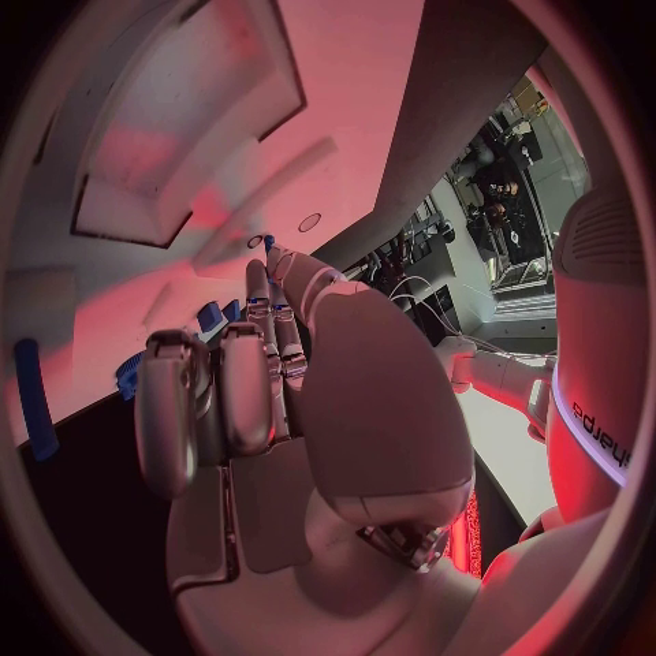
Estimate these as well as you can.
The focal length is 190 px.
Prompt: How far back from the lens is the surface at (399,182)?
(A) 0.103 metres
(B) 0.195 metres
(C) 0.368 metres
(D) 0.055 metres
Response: B

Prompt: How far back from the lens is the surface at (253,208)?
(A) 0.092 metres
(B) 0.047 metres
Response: A

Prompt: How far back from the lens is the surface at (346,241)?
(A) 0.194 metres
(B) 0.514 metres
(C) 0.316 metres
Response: C

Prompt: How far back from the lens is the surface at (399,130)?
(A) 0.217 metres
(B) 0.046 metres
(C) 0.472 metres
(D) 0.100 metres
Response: D

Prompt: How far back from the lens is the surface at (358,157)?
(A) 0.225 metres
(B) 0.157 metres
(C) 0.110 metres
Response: C

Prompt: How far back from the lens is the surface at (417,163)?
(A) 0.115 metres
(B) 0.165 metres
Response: B

